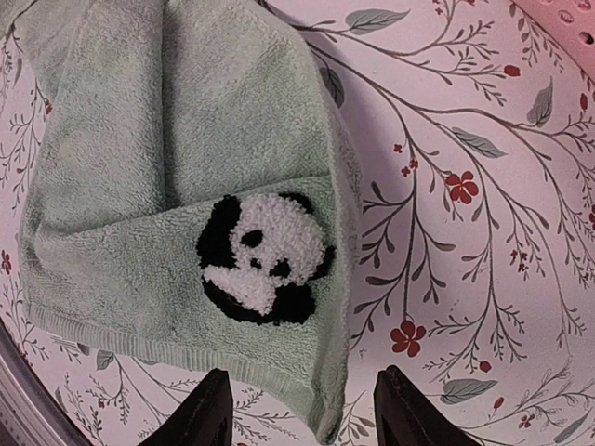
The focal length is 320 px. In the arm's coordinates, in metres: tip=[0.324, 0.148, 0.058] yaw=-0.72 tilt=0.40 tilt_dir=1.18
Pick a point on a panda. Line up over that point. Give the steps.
Panda: at (261, 248)
Going straight down, the gripper lands at: (315, 331)
Error right in the image ≈ -0.020 m
Error up in the image ≈ 0.040 m
Image right, in the arm's axes = (cos(yaw), sin(yaw)) = (cos(-0.72), sin(-0.72)) = (0.752, -0.659)
Image up, in the arm's axes = (-sin(yaw), cos(yaw)) = (0.659, 0.752)
Move = error right × image right + error up × image up = -0.020 × (0.752, -0.659) + 0.040 × (0.659, 0.752) = (0.011, 0.043) m
Goal = tip + move = (0.324, 0.148) + (0.011, 0.043) = (0.335, 0.191) m
Distance to move = √(0.011² + 0.043²) = 0.044 m
Already lined up (within 0.02 m)? 0.044 ≥ 0.02, so no
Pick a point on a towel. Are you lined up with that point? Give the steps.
Towel: at (189, 239)
Going straight down, the gripper lands at: (315, 331)
Error right in the image ≈ -0.056 m
Error up in the image ≈ 0.043 m
Image right, in the arm's axes = (cos(yaw), sin(yaw)) = (cos(-0.72), sin(-0.72)) = (0.752, -0.659)
Image up, in the arm's axes = (-sin(yaw), cos(yaw)) = (0.659, 0.752)
Move = error right × image right + error up × image up = -0.056 × (0.752, -0.659) + 0.043 × (0.659, 0.752) = (-0.014, 0.069) m
Goal = tip + move = (0.324, 0.148) + (-0.014, 0.069) = (0.310, 0.217) m
Distance to move = √((-0.014)² + 0.069²) = 0.070 m
Lined up (within 0.02 m)? 0.070 ≥ 0.02, so no
